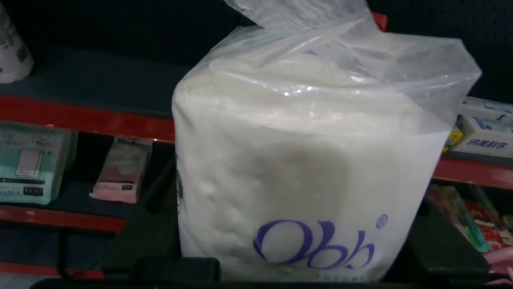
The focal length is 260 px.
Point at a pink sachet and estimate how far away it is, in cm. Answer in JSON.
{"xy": [116, 188], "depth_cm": 71.2}
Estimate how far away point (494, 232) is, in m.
0.791
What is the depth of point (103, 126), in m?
0.395
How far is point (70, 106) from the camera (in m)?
0.385
